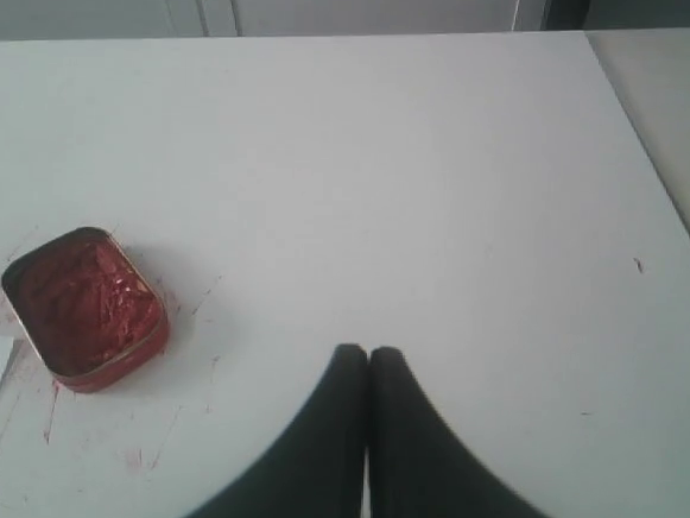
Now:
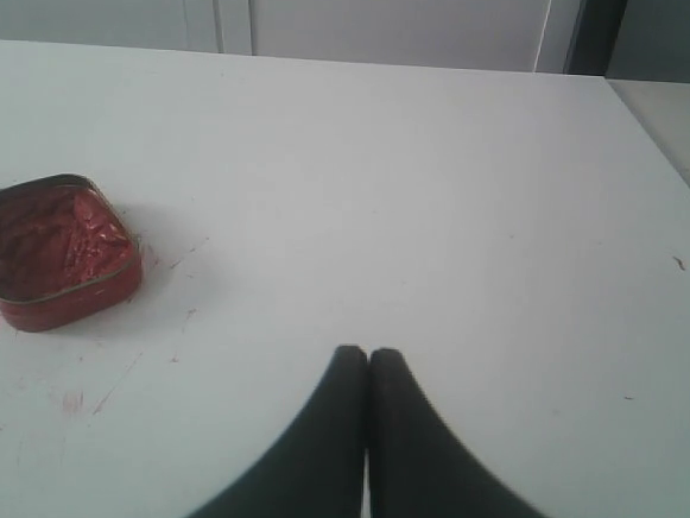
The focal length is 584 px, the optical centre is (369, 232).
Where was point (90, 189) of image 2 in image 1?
[109, 239]
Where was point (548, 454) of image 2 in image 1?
[519, 471]
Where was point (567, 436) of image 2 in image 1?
[535, 454]
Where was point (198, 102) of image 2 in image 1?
[187, 109]
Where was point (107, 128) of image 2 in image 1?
[106, 153]
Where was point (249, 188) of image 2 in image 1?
[249, 214]
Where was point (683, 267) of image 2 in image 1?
[642, 270]
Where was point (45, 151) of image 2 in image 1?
[55, 188]
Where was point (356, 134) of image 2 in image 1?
[343, 136]
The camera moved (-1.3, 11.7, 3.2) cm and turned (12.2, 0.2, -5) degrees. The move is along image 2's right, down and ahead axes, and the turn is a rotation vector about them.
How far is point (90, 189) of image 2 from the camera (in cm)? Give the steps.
In image 1: (109, 239)
Lens distortion: small
With the camera's turn undone = (109, 239) rotated by (-12.2, -0.2, 5) degrees = (96, 342)
Disparity in y = 342 - 189 = 153 px
Pixels from centre = 342 - 232 = 110 px
Depth = (focal length × move down - pixels from centre × move ahead) / disparity = (584 × 11.7 - 110 × 3.2) / 153 = (6832.8 - 352) / 153 = 6480.8 / 153 = 42.4 cm
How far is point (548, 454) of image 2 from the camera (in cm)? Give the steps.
In image 1: (519, 471)
Lens distortion: small
With the camera's turn undone = (519, 471) rotated by (-12.2, -0.2, 5) degrees = (506, 647)
Disparity in y = 647 - 454 = 193 px
Pixels from centre = 647 - 232 = 415 px
Depth = (focal length × move down - pixels from centre × move ahead) / disparity = (584 × 11.7 - 415 × 3.2) / 193 = (6832.8 - 1328) / 193 = 5504.8 / 193 = 28.5 cm
